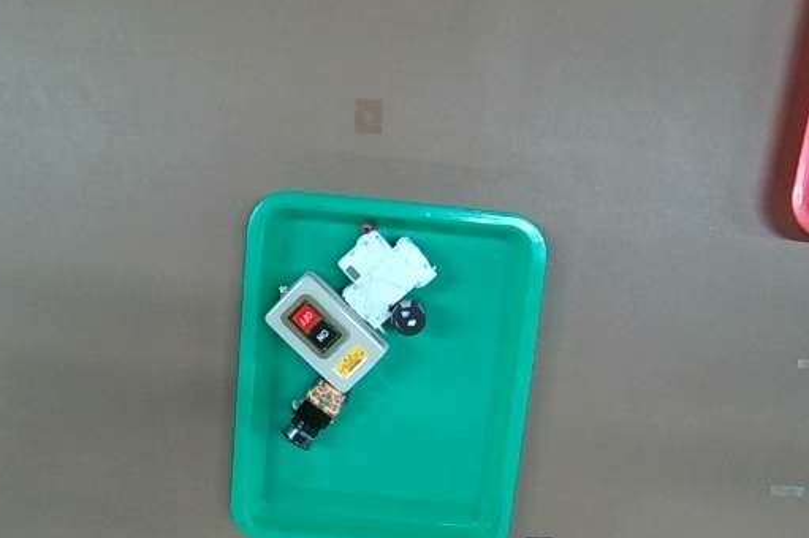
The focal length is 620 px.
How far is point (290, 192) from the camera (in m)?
0.54
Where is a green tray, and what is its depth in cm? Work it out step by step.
Pixel: (409, 478)
Endpoints: (239, 363), (527, 392)
Span in pixels = √((527 − 239)² + (392 − 363)²) = 289 px
Actual span ≈ 26.2 cm
Distance = focal length × actual span ÷ span in pixels = 620 × 26.2 ÷ 289 = 56.2 cm
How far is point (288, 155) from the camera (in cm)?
55.4
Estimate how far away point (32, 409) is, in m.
0.60
